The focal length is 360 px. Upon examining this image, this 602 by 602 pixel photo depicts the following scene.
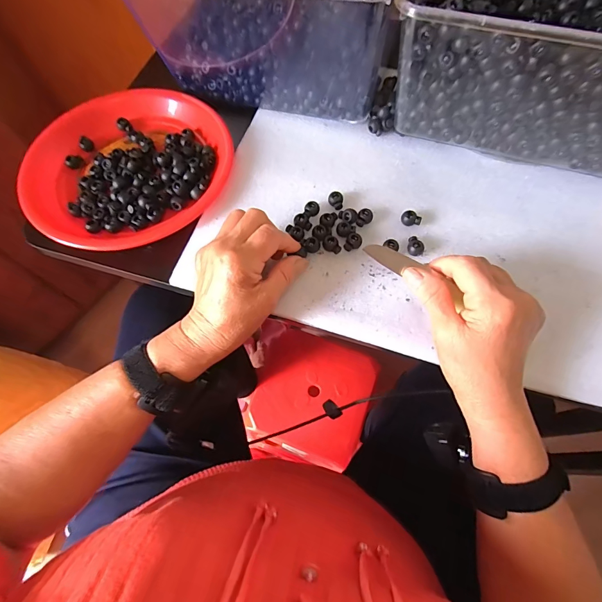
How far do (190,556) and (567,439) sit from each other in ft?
2.005

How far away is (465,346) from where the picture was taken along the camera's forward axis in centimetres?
25.9

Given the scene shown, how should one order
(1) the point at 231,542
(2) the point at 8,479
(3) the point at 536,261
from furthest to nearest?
1. (3) the point at 536,261
2. (2) the point at 8,479
3. (1) the point at 231,542

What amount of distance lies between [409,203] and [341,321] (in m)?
0.155

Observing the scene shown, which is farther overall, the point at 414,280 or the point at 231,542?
the point at 414,280

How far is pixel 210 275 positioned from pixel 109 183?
0.209 meters

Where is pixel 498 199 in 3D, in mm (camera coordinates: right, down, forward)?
(212, -109, 385)

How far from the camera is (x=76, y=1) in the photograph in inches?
26.79

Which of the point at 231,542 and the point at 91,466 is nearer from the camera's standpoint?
the point at 231,542

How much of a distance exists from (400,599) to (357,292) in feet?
0.750

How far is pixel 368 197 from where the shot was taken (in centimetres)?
38.6

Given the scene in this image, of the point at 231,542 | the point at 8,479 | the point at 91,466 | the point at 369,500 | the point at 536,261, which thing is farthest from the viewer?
the point at 369,500

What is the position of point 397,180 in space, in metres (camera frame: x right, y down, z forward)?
(0.108, -0.135, 0.401)

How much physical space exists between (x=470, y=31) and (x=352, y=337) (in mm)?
272

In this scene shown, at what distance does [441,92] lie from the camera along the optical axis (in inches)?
13.72

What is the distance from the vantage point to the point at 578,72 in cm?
29.2

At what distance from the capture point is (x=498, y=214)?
0.375m

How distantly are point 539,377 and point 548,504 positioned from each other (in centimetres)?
9.6

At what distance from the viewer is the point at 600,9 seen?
1.108ft

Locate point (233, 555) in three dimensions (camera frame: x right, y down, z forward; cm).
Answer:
(-4.0, 15.0, 21.2)

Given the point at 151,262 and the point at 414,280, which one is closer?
the point at 414,280

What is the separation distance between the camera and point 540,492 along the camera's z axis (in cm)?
26.2

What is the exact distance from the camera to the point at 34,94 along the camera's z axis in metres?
0.794
